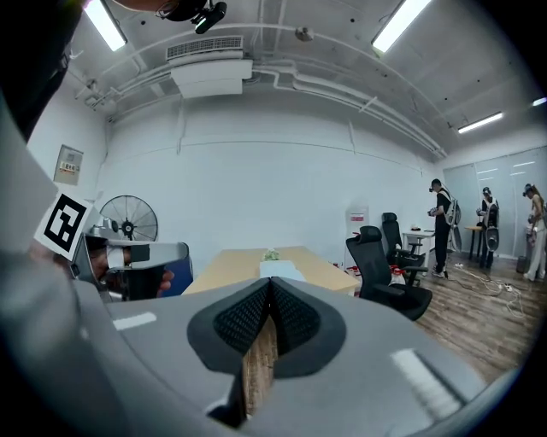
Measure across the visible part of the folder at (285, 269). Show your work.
Physical size ≈ 26.4 cm
Edge pixels: (259, 267), (300, 271)
Apparent size = sqrt((300 - 259)^2 + (271 - 267)^2) = 41 px
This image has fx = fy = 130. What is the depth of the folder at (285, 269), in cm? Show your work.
Distance from the camera = focal length * physical size / apparent size = 130 * 26.4 / 41 = 83.7 cm
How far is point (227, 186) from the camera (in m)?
1.498
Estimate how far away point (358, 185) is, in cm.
168.3
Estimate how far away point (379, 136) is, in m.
1.786
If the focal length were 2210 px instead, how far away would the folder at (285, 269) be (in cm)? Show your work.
Distance from the camera = focal length * physical size / apparent size = 2210 * 26.4 / 41 = 1423.0 cm
